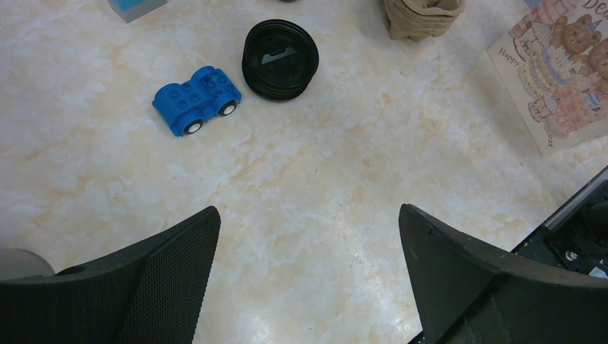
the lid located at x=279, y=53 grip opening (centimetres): 9.1
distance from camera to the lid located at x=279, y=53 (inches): 15.3
